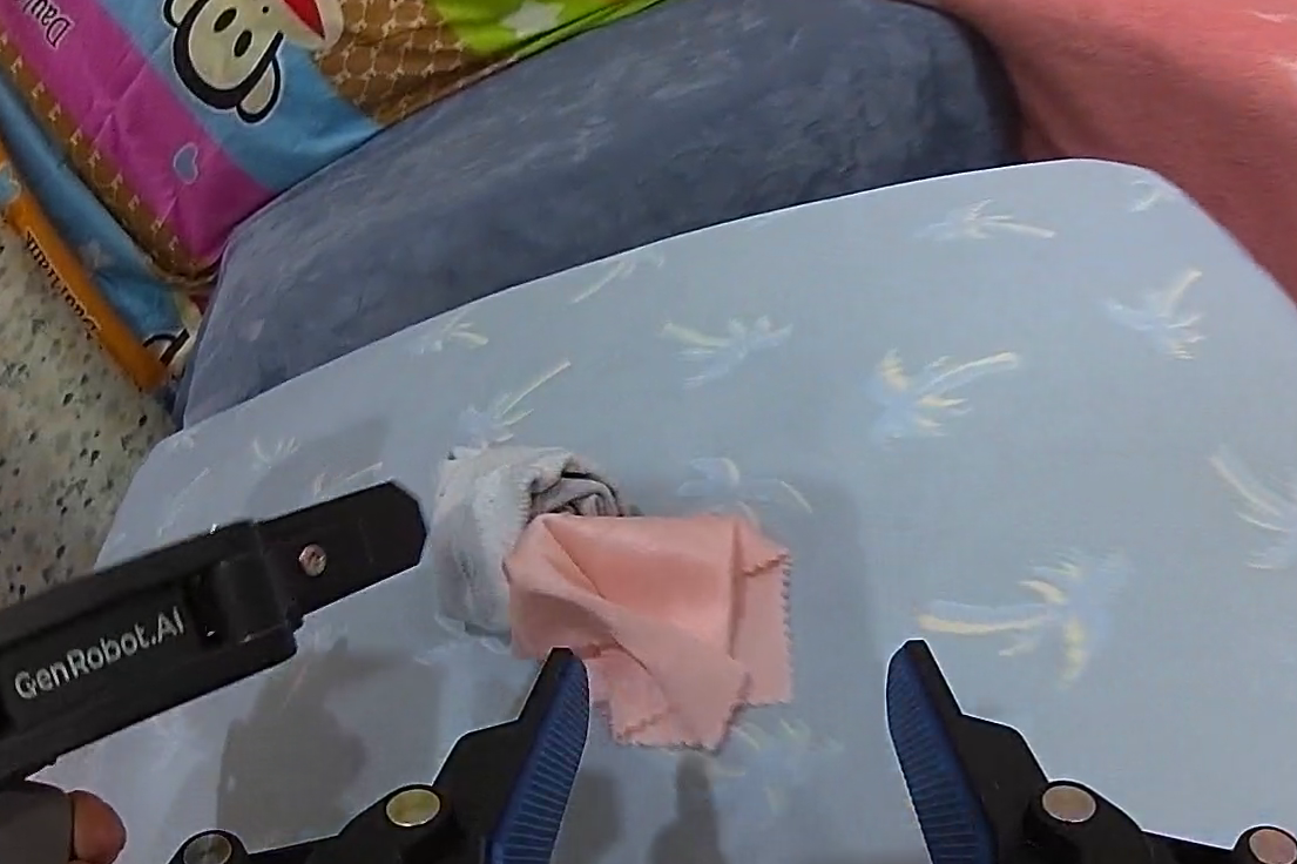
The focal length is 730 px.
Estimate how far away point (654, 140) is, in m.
0.479
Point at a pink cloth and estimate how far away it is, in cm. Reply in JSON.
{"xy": [670, 611], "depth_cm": 18.3}
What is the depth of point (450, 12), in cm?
61.5
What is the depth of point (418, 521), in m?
0.144
